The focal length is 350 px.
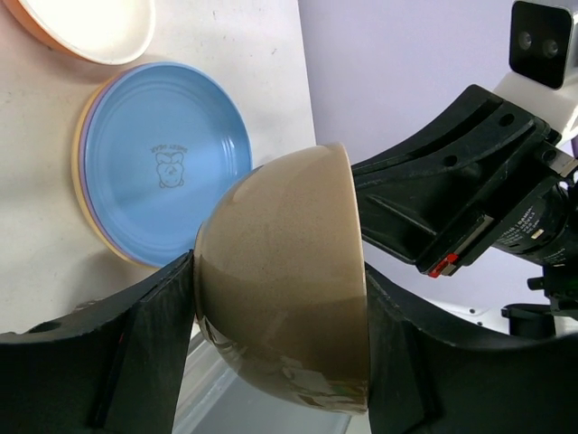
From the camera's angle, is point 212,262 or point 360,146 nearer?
point 212,262

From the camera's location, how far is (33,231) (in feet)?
0.888

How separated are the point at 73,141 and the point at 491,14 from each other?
0.635 metres

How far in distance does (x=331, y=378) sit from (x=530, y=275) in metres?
0.731

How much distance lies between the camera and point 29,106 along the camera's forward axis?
0.875 feet

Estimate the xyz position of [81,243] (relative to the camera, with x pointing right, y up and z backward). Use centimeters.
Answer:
(-17.9, -2.1, -30.4)

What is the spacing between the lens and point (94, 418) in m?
0.072

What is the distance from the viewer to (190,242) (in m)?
0.385

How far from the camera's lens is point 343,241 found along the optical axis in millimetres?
117

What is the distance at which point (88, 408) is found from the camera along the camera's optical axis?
2.70 inches

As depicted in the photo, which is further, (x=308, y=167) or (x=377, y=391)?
(x=308, y=167)

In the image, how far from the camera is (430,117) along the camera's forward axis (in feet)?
2.160

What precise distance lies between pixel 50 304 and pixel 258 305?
0.247 meters

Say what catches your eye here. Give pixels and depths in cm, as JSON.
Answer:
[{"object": "bowl", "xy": [272, 218], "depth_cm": 12.7}]

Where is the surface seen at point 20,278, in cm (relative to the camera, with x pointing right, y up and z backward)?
(-20.2, -4.4, -26.3)

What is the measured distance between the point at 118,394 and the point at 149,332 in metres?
0.019

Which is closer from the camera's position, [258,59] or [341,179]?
[341,179]

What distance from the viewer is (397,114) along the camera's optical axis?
0.683 meters
